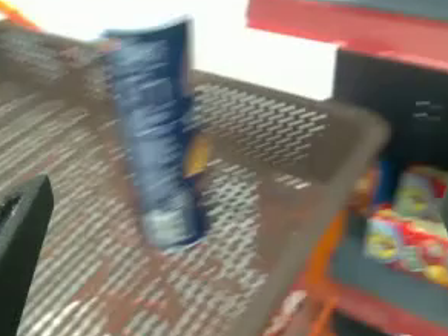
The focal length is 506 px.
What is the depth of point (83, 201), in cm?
54.3
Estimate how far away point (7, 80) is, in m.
0.682
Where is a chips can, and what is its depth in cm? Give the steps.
Position in the image: (159, 134)
Opposite edges: (122, 137), (194, 132)
Size in pixels = √((194 − 122)² + (137 − 132)²) = 72 px
Actual size ≈ 5.3 cm
Depth = focal length × actual size ÷ size in pixels = 506 × 5.3 ÷ 72 = 37.2 cm
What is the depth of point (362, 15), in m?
0.513
